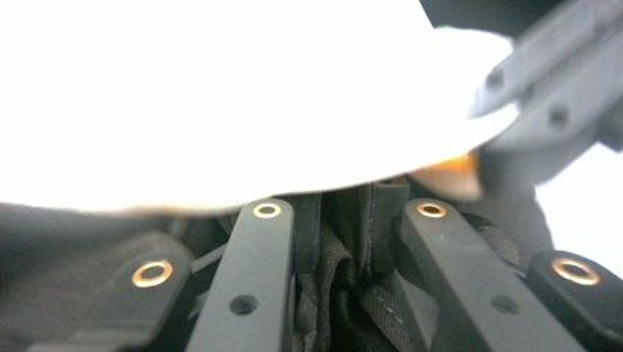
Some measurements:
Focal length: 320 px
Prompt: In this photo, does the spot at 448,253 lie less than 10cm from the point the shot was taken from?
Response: yes

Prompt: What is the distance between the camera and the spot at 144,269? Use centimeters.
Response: It's 6.4cm away.

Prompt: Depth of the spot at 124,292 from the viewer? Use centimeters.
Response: About 5.8cm from the camera.

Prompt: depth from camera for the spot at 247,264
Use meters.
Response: The spot at 247,264 sits about 0.062m away.

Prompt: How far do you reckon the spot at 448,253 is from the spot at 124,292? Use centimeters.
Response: Somewhere around 6.3cm.

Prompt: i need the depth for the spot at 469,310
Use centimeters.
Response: I'd estimate 5.1cm.

